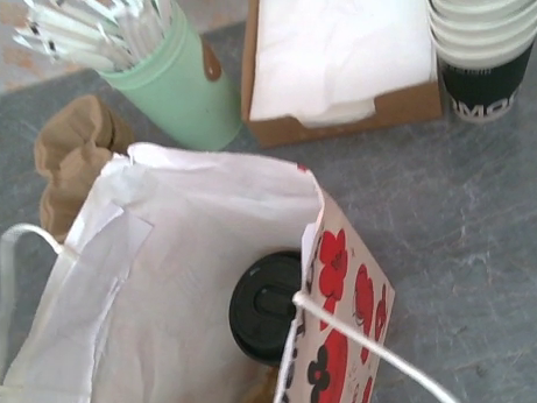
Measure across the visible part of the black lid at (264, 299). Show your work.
Real size: about 8.0 cm
Edge pixels: (250, 356), (276, 253)
Apparent size = sqrt((276 - 250)^2 + (356 - 253)^2) = 106 px
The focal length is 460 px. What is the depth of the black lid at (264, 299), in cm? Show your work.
Depth = focal length * real size / apparent size = 460 * 8.0 / 106 = 34.7 cm
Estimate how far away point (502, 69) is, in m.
0.37
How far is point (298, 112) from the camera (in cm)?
48.5
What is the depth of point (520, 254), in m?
0.40
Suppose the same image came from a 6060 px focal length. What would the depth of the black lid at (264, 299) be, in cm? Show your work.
Depth = focal length * real size / apparent size = 6060 * 8.0 / 106 = 457.4 cm
